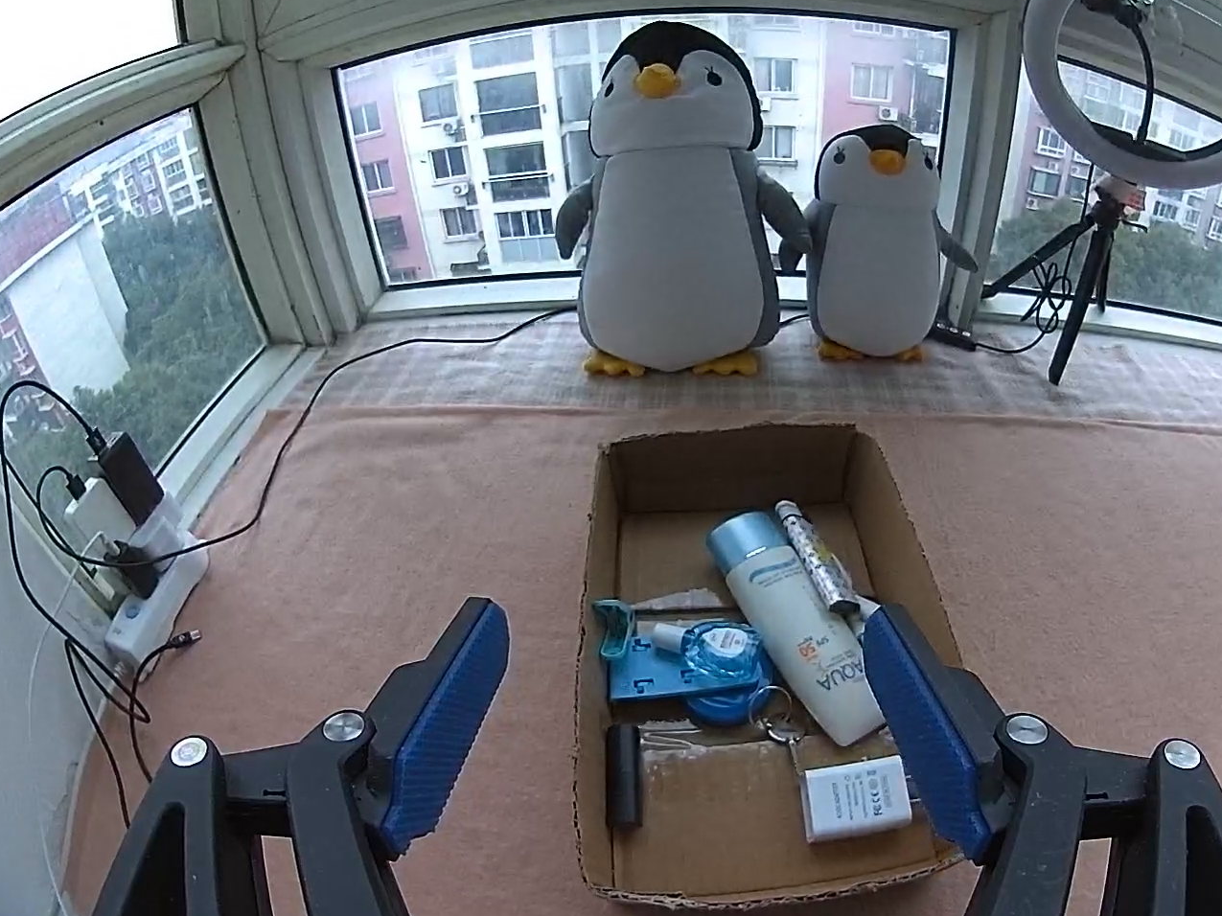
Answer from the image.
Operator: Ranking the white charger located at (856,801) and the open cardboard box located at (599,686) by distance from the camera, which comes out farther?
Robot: The open cardboard box
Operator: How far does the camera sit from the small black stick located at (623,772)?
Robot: About 249 millimetres
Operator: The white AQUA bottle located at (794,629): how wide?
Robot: About 40 millimetres
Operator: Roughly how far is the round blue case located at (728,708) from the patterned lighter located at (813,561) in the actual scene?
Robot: About 93 millimetres
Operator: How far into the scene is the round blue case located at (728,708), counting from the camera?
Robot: About 275 millimetres
